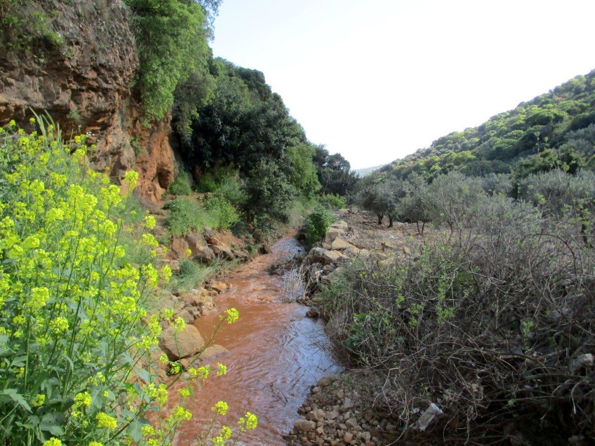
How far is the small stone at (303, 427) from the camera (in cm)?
412.1
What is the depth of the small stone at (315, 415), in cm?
424.6
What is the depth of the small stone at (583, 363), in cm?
279.1
